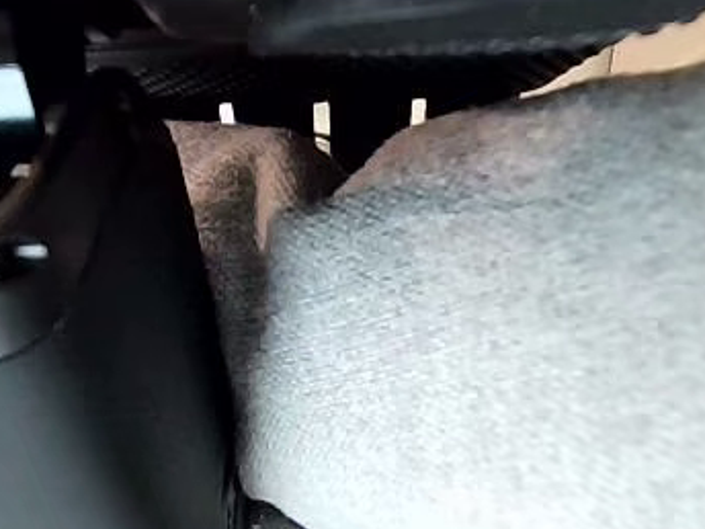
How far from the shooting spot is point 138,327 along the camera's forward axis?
2.42 inches

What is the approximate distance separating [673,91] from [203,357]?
0.058 m

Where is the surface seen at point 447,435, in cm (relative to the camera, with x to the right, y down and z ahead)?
(1.0, 1.9, 6.8)

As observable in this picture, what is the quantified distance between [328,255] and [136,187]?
0.078 feet

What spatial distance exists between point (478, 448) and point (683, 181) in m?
0.034

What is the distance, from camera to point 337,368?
0.072 meters

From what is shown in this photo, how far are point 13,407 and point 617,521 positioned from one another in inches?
2.33

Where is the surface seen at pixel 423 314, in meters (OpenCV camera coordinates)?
(0.008, 0.006, 0.069)

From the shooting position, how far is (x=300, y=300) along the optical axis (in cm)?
7.4

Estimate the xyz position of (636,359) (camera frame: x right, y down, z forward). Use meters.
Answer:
(0.028, 0.009, 0.064)

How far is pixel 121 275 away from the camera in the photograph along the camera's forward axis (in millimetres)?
59

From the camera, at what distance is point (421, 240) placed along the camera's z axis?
70mm

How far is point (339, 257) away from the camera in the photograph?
2.86 inches

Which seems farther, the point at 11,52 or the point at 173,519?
the point at 173,519

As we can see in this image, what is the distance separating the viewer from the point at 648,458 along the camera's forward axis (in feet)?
0.206

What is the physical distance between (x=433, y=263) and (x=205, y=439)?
35 mm

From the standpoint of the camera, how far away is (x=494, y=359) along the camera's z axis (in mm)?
67

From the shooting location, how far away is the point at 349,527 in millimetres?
76
